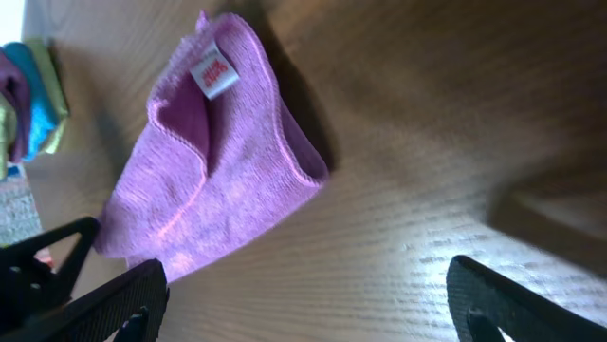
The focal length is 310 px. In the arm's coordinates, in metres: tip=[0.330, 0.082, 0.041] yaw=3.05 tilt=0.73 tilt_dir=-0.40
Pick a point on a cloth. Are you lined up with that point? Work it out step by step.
Cloth: pixel (226, 167)
Spot straight below the gripper: (382, 227)
Offset right in the image ≈ -0.089 m
Offset up in the image ≈ 0.017 m
Image right, in the arm's axes = (cos(yaw), sin(yaw)) = (cos(3.05), sin(3.05)) = (-0.996, 0.091)
Image up, in the arm's axes = (-sin(yaw), cos(yaw)) = (-0.091, -0.996)
Move = offset right × image right + offset up × image up = -0.089 × (-0.996, 0.091) + 0.017 × (-0.091, -0.996) = (0.087, -0.025) m
Target = tip + move = (0.330, 0.082) + (0.087, -0.025) = (0.417, 0.057) m
Distance to move = √(0.087² + (-0.025)²) = 0.091 m
Lined up (within 0.02 m)? 0.091 ≥ 0.02, so no
